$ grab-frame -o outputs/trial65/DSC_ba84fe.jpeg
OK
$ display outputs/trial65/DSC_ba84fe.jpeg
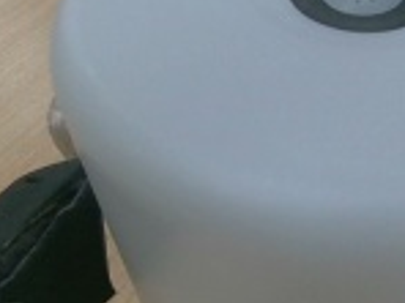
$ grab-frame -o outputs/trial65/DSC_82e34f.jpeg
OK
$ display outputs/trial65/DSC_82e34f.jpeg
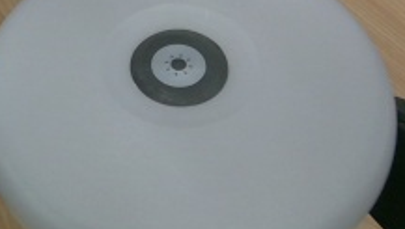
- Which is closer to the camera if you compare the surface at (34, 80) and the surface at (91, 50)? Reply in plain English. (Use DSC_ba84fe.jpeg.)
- Between the surface at (34, 80) and the surface at (91, 50), the lens is nearest to the surface at (91, 50).
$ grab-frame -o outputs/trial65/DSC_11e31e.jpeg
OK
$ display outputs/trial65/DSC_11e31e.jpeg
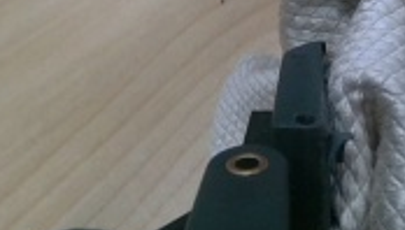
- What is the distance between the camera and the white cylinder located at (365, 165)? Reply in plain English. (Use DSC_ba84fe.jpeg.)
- The camera is separated from the white cylinder located at (365, 165) by 5.1 centimeters.
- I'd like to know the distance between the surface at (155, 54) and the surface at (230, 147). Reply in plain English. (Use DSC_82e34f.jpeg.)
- The segment joining the surface at (155, 54) and the surface at (230, 147) has a length of 2.1 centimeters.
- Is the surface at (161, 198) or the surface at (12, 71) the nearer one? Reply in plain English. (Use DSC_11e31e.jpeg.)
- Weighing the surface at (161, 198) against the surface at (12, 71) for camera distance, the nearer is the surface at (161, 198).
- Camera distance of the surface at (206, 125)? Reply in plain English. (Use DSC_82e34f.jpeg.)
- The depth of the surface at (206, 125) is 6.5 centimeters.
